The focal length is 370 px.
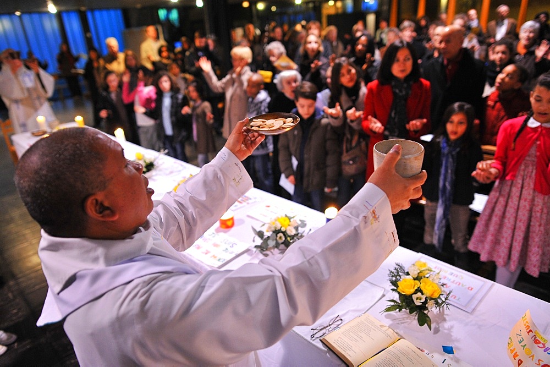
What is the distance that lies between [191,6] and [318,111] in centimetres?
1083

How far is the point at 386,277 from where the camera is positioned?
1716 millimetres

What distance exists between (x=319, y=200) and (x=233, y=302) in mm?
2612

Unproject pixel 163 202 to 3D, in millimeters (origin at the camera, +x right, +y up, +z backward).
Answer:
(-398, -67, -1332)

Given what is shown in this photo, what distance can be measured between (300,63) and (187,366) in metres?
5.15

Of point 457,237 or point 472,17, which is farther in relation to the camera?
point 472,17

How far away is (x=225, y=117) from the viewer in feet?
14.5

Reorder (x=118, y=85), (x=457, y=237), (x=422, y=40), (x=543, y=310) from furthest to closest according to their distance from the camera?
(x=422, y=40) > (x=118, y=85) > (x=457, y=237) > (x=543, y=310)

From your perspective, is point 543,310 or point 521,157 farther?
point 521,157

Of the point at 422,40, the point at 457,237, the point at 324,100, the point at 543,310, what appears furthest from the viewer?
the point at 422,40

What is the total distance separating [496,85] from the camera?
3230 millimetres

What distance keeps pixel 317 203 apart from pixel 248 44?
564cm

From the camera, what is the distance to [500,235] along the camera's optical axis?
2.47 metres

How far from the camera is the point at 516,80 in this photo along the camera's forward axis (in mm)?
3051

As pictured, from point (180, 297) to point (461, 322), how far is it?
1174 millimetres

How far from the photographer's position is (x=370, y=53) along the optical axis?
561 cm

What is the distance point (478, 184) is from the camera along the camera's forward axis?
3.50 meters

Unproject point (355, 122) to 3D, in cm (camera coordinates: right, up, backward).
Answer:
(67, 51, -314)

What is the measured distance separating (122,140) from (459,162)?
308 cm

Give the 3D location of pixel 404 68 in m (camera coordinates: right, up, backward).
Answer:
(0.98, 0.87, -2.83)

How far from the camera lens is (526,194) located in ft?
7.52

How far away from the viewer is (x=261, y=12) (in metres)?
13.0

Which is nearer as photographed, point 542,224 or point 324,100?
point 542,224
